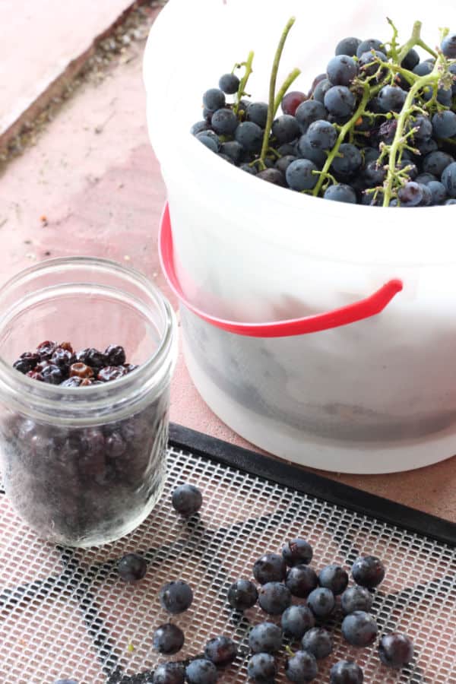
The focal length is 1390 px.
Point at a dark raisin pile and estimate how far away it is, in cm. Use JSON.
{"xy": [74, 364], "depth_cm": 78.1}
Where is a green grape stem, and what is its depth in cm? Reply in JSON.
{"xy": [273, 88], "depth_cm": 81.0}
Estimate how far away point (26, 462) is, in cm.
76.8
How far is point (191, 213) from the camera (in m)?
0.796
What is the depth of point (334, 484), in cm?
85.0
